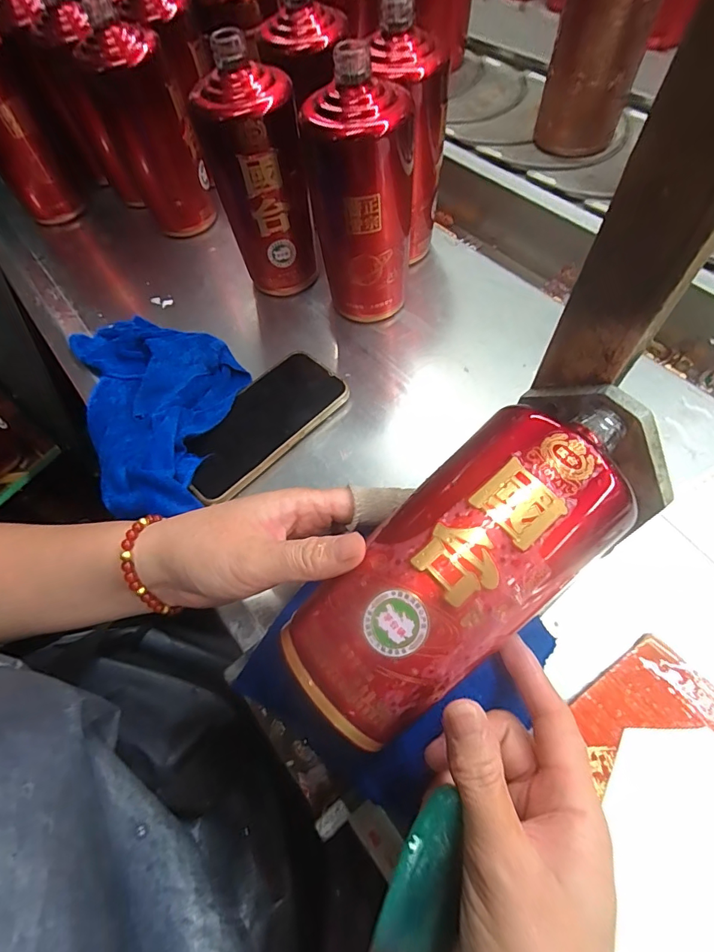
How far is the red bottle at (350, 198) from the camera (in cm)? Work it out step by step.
Opposite edges: (357, 38), (357, 323)
Physical size across the view ≈ 24.8 cm
Apparent size = 323 − 38 = 285 px
Focal length ≈ 440 px
Distance = focal length × physical size / apparent size = 440 × 24.8 / 285 = 38.3 cm
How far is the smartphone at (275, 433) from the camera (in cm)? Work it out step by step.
Opposite edges: (190, 490), (329, 371)
Physical size across the view ≈ 15.8 cm
Apparent size = √((329 − 190)² + (490 − 371)²) = 183 px
Distance = focal length × physical size / apparent size = 440 × 15.8 / 183 = 38.0 cm
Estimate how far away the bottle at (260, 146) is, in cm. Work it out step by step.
Opposite edges: (230, 27), (269, 296)
Physical size across the view ≈ 25.5 cm
Apparent size = √((269 − 230)² + (296 − 27)²) = 272 px
Distance = focal length × physical size / apparent size = 440 × 25.5 / 272 = 41.2 cm
